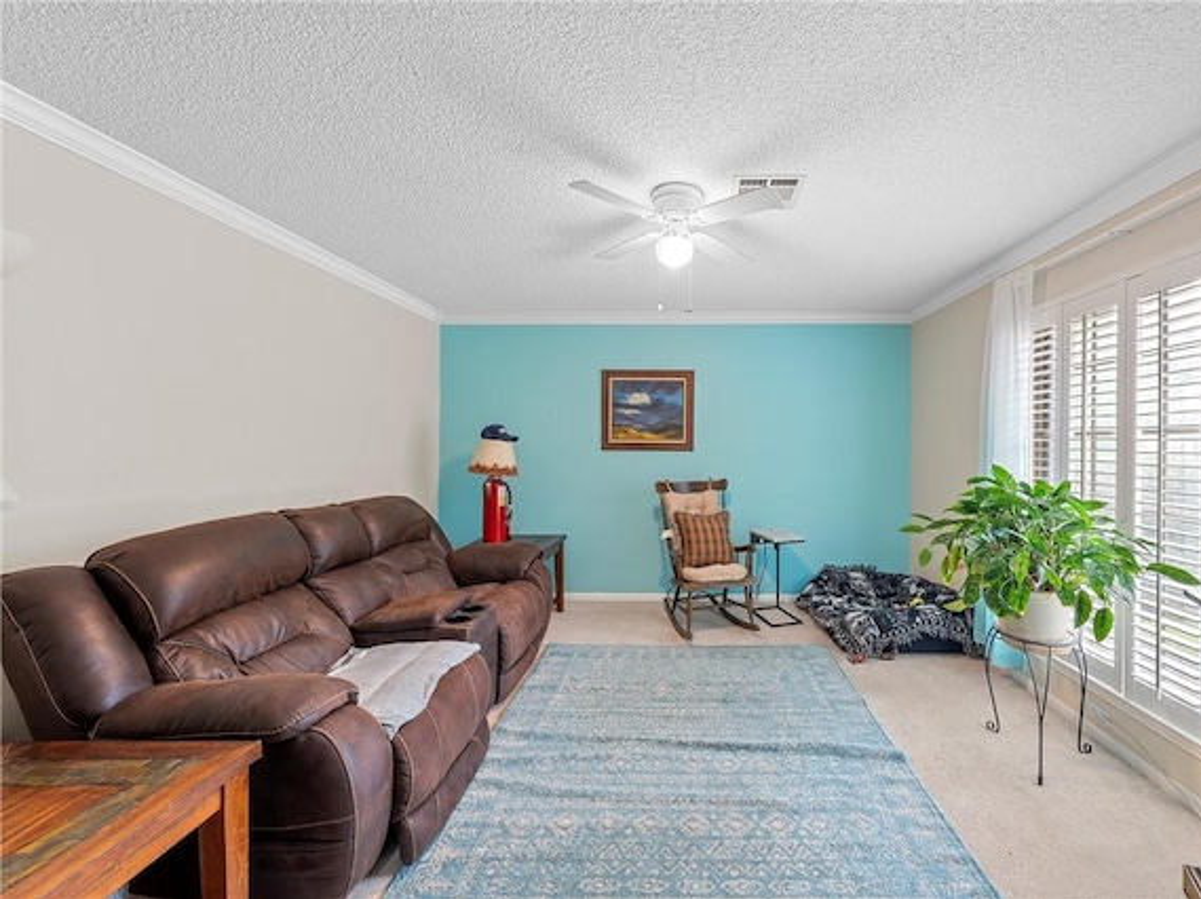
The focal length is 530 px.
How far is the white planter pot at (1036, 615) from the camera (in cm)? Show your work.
Edge pixels: (997, 618), (1074, 618)
True span ≈ 31.9 cm
Span in the image = 1074 - 997 = 77 px
Depth = focal length * true span / span in the image = 530 * 31.9 / 77 = 219.6 cm
